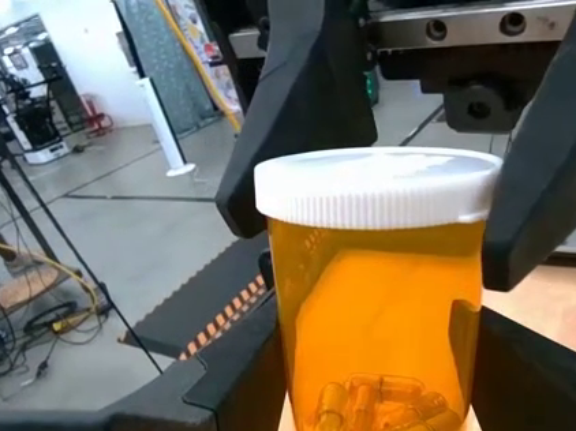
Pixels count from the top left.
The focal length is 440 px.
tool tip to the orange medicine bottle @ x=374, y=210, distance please 0.052 meters, roughly.
